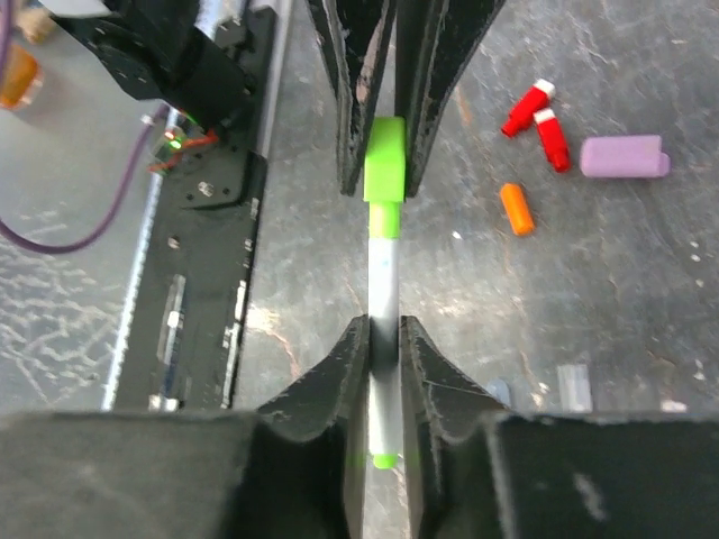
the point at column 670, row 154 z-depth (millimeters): 261
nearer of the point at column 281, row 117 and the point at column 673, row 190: point at column 673, row 190
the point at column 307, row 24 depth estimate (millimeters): 433
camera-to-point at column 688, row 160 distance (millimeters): 255
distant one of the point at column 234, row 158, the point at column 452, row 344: point at column 234, row 158
